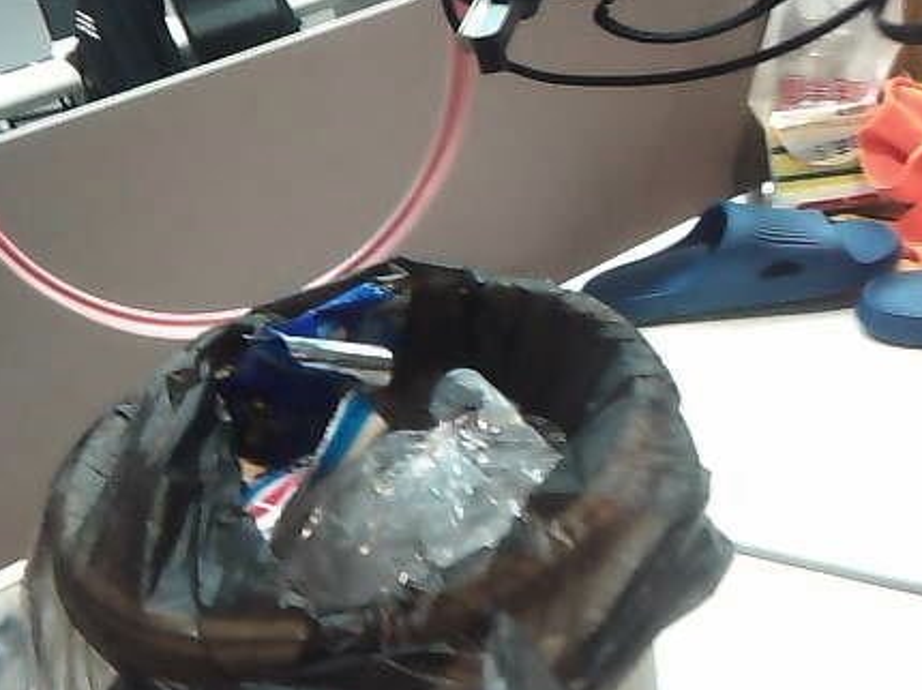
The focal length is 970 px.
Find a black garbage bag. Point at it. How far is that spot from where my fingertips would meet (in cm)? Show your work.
Where the fingertips would meet: pixel (248, 658), depth ≈ 9.5 cm
Black garbage bag: pixel (185, 661), depth ≈ 29.7 cm
Forward = object depth - fingertip depth = 29.7 - 9.5 = 20.2 cm
Right of the fingertips ≈ -3.9 cm
Down from the fingertips ≈ 8.2 cm
Distance = √(forward² + right² + down²) = √(20.2² + (-3.9)² + 8.2²) = 22.1 cm
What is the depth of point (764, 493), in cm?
67.3
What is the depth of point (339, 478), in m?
0.344
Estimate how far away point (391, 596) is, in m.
0.287
